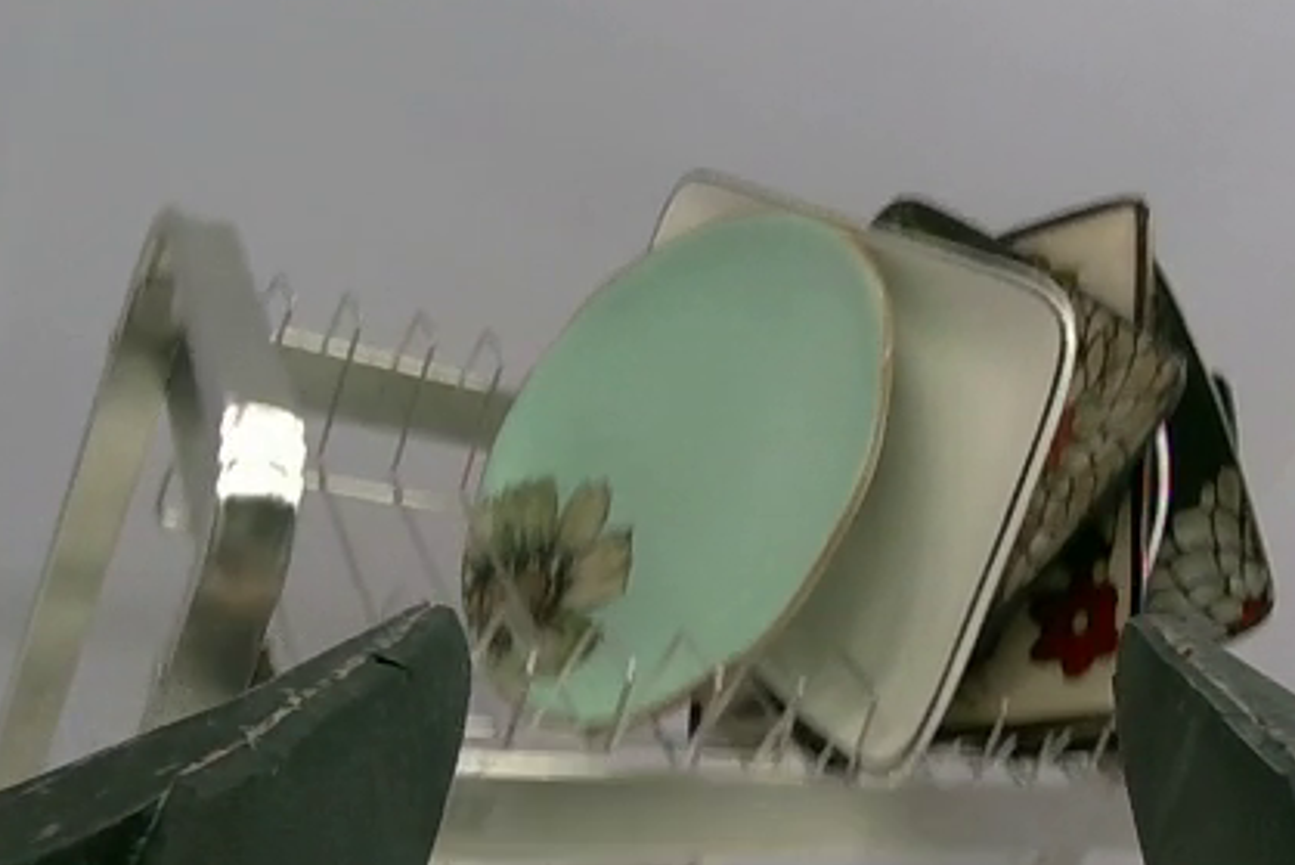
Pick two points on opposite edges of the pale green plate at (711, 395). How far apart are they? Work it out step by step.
Real span ≈ 19.3 cm
Opposite edges: (539, 713), (815, 221)
Apparent span = sqrt((815 - 539)^2 + (713 - 221)^2) = 564 px
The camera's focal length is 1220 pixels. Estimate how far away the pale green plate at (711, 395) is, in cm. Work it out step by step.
Depth = focal length * real span / apparent span = 1220 * 19.3 / 564 = 41.7 cm
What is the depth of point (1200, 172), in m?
0.764
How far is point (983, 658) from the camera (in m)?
0.429
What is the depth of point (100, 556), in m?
0.463
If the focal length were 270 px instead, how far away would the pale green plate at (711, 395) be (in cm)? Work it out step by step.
Depth = focal length * real span / apparent span = 270 * 19.3 / 564 = 9.2 cm
